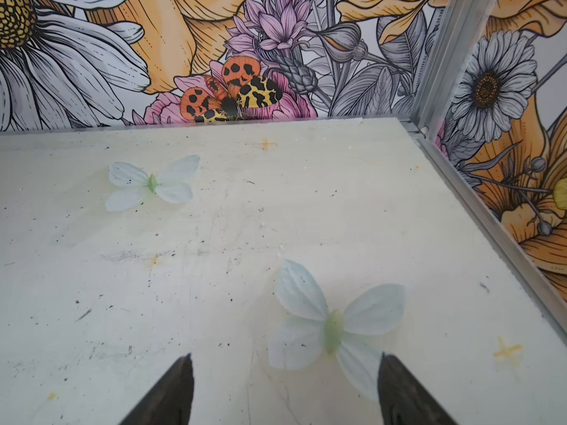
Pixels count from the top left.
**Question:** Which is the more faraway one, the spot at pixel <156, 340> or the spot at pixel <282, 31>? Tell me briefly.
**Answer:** The spot at pixel <282, 31>.

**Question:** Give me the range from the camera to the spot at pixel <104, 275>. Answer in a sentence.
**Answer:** The camera is 229 mm from the spot at pixel <104, 275>.

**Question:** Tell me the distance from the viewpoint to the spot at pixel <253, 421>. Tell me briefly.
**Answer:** Approximately 163 mm.

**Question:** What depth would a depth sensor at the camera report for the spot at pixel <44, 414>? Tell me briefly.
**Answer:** Looks like 165 mm.

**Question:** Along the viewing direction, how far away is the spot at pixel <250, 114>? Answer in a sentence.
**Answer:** It's roughly 437 mm from the lens.

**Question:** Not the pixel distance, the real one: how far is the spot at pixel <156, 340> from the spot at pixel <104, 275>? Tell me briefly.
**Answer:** Somewhere around 77 mm.

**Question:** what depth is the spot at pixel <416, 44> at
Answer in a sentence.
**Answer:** That's 392 mm.

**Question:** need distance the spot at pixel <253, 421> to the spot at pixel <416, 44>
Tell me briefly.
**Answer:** Around 462 mm.

